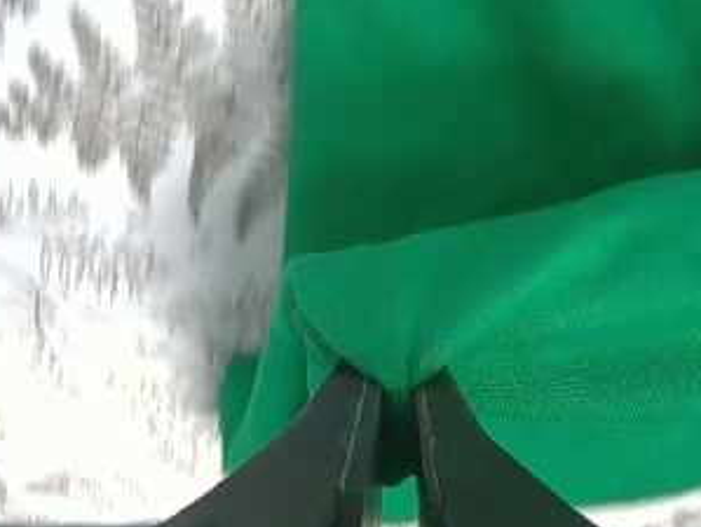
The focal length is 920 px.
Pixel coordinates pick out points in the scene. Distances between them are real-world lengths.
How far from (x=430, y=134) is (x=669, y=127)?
0.210ft

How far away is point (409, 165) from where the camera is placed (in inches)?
8.76

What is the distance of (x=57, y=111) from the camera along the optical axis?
0.654 feet

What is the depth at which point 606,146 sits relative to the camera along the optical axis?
23.0 cm

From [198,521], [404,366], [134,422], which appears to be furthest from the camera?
[134,422]

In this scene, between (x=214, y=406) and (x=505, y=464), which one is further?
(x=214, y=406)

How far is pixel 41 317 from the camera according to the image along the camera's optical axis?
0.23 meters

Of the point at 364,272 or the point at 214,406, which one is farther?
the point at 214,406

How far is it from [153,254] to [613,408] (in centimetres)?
12.4

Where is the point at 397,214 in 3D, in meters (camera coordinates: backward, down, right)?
(-0.229, -0.012, 0.012)

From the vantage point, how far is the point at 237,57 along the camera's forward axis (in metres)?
0.20

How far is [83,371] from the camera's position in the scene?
0.24m

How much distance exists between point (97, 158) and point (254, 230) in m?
0.04

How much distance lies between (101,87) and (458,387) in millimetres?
114

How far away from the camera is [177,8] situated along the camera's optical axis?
19.3 cm

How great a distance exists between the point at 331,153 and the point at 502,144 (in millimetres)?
42

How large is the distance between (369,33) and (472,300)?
0.306 feet

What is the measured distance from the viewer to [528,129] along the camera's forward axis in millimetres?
223

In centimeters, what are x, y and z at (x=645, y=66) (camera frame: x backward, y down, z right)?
(-22.0, -4.8, 7.2)

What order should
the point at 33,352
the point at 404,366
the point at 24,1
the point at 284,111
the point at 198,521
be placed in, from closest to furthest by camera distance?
the point at 198,521 < the point at 404,366 < the point at 24,1 < the point at 284,111 < the point at 33,352

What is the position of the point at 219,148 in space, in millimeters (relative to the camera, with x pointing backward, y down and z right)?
(-214, -26, -30)

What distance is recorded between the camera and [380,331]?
0.420ft

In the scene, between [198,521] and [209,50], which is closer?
[198,521]
